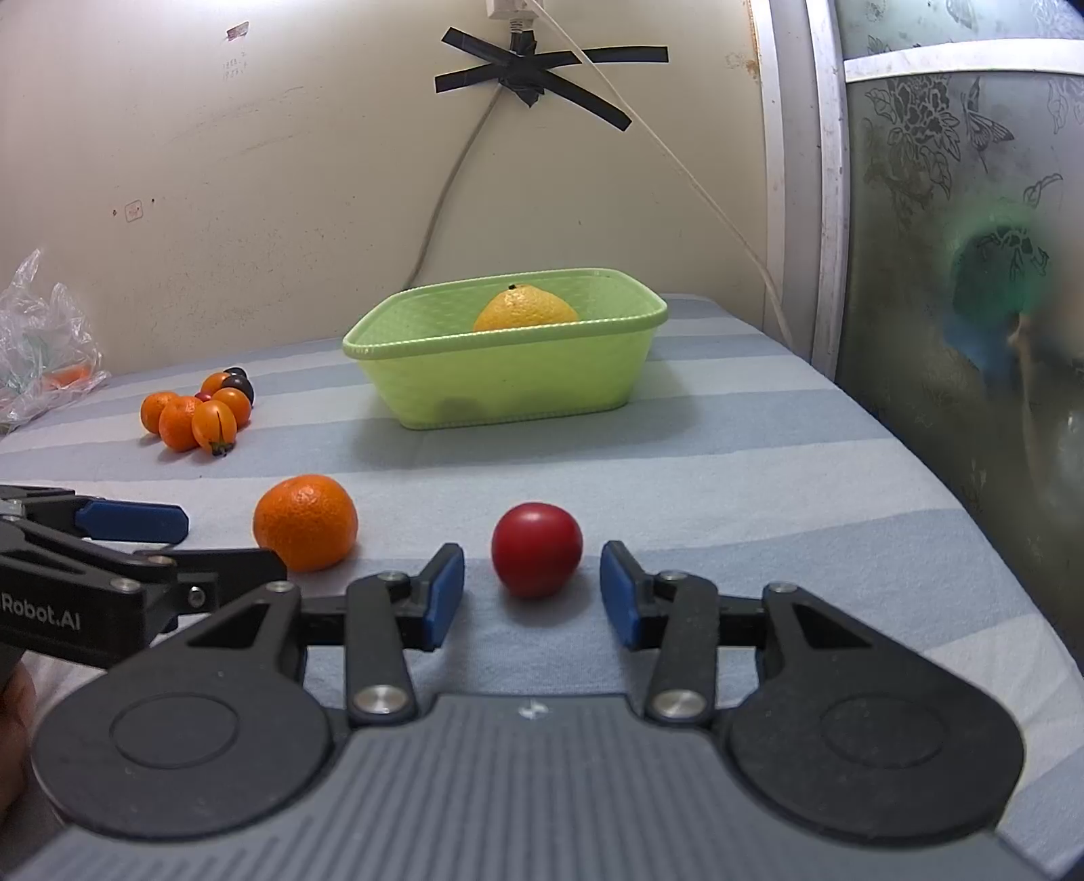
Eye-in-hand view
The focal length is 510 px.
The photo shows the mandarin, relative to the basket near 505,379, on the left.
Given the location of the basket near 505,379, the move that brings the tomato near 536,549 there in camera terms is 0.014 m left, 0.058 m up and 0.112 m forward.
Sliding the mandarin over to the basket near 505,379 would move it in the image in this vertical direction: up.
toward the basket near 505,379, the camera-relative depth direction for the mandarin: farther
